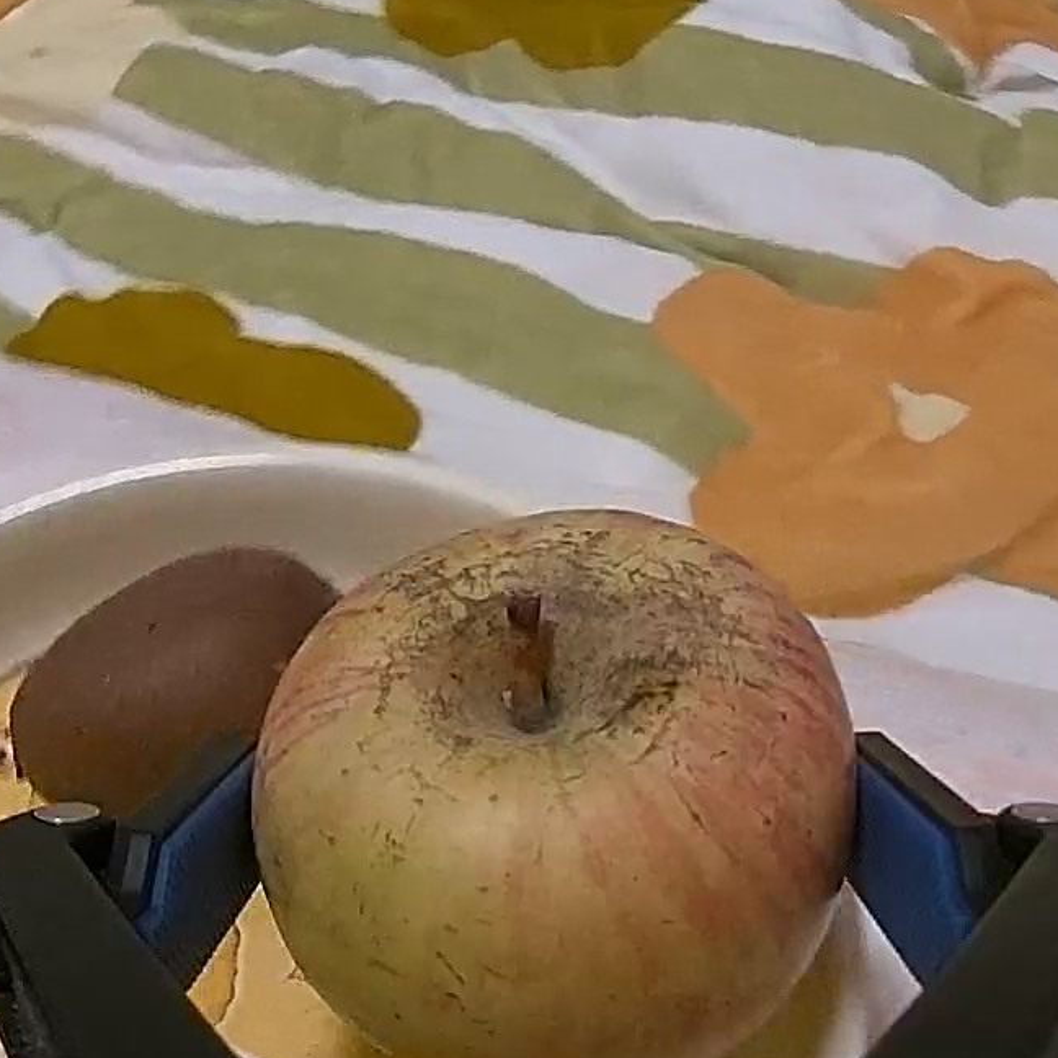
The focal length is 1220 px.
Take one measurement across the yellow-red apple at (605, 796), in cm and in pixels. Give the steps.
Real size ≈ 6.1 cm
Endpoints: (251, 816), (858, 783)
Size in the image = √((858 − 251)² + (816 − 783)²) = 608 px
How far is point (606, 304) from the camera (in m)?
0.610
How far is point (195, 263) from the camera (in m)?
0.674
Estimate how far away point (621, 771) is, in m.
0.108
